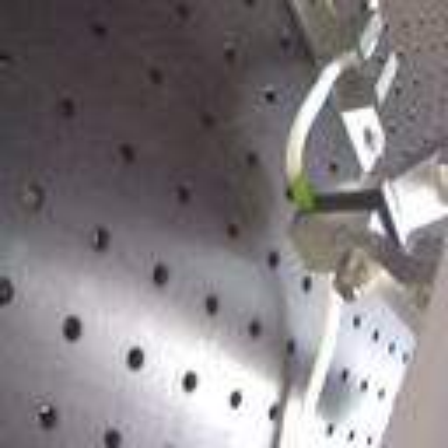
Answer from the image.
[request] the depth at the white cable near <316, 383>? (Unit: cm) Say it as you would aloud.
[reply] Seventeen centimetres.
